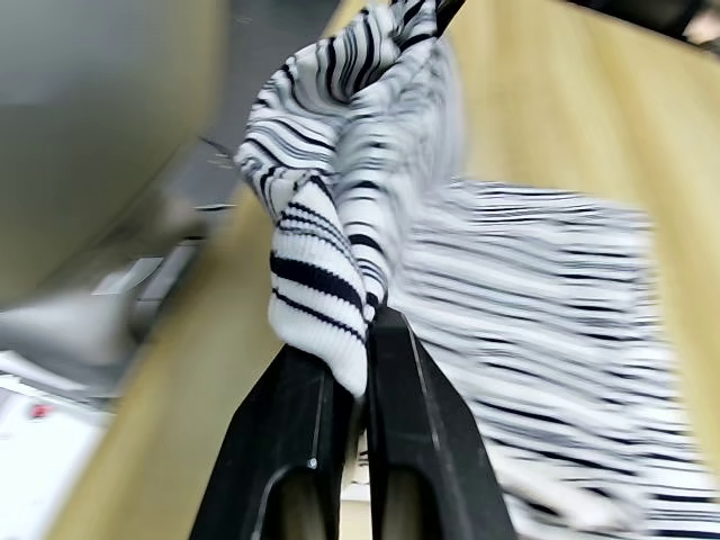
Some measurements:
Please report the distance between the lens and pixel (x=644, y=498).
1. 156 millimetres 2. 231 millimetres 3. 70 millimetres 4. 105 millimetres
1
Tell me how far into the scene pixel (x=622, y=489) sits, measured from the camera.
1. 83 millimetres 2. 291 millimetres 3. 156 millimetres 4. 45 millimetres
3
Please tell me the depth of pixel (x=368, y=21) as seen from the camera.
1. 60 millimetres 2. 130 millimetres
2
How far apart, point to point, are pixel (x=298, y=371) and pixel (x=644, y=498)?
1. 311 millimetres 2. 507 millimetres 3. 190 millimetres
3
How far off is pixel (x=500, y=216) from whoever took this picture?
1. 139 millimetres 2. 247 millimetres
2
